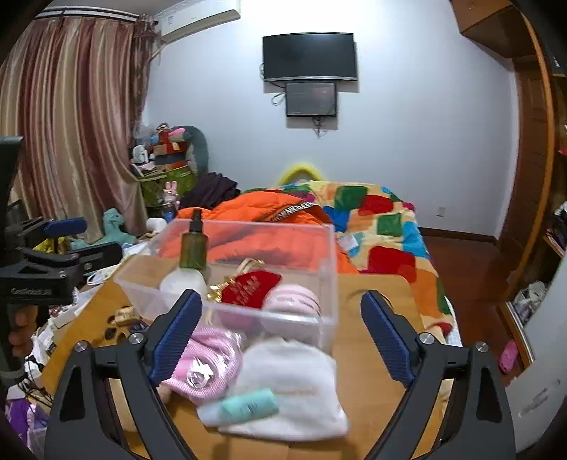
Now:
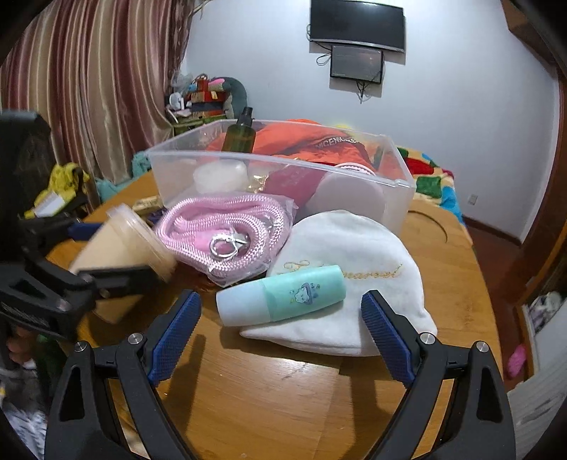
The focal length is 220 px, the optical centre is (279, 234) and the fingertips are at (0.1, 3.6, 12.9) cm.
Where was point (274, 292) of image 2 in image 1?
[230, 410]
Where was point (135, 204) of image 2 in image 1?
[117, 315]
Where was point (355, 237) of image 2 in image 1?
[285, 365]
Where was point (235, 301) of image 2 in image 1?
[208, 414]
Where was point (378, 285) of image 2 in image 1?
[302, 399]
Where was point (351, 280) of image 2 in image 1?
[283, 396]
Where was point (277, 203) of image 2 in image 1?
[229, 340]
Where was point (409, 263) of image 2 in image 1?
[327, 381]
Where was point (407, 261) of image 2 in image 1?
[325, 380]
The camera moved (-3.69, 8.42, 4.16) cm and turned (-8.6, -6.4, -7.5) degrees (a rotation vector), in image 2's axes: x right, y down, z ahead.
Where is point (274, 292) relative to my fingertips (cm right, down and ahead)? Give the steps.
In image 1: (230, 410)
Lens distortion: too large to triangulate
Estimated depth ~ 11.5 cm
Right of the camera = (x - centre x) * depth / focal length = (274 - 279) * 11.5 / 220 = -0.3 cm
Down from the camera = (y - centre y) * depth / focal length = (292 - 234) * 11.5 / 220 = 3.0 cm
From the fingertips = (right, down, depth) - fingertips = (-0.3, 3.0, 11.5) - (0.1, 3.6, 12.9) = (-0.4, -0.6, -1.4) cm
Between the fingers? yes
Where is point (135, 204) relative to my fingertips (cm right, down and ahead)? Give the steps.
In image 1: (117, 315)
Lens distortion: too large to triangulate
Estimated depth ~ 22.6 cm
Right of the camera ~ -17.6 cm
Down from the camera ~ -3.7 cm
From the fingertips = (right, down, depth) - fingertips = (-17.6, -3.7, 22.6) - (0.1, 3.6, 12.9) = (-17.7, -7.3, 9.7) cm
Between the fingers? no
